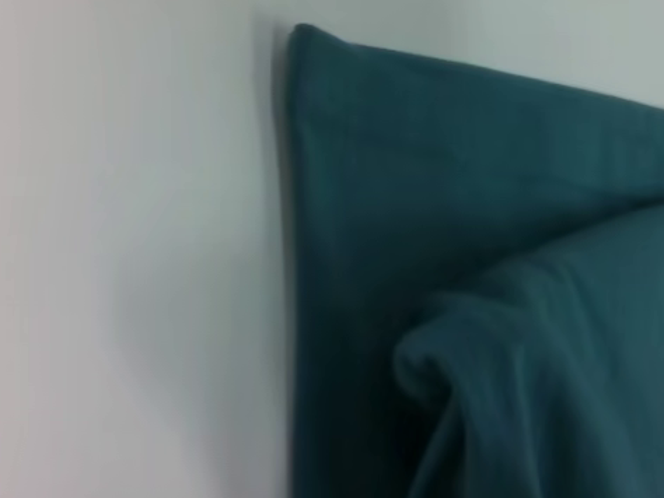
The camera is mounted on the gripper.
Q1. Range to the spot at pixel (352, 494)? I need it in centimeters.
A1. 20.5 cm

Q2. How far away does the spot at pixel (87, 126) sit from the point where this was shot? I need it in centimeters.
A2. 17.5 cm

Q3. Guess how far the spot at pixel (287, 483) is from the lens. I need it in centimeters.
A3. 19.6 cm

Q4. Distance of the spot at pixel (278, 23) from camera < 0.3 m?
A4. yes

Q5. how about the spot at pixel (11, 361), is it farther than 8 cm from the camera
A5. yes

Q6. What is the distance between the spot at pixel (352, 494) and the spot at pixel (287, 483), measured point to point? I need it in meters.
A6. 0.018 m

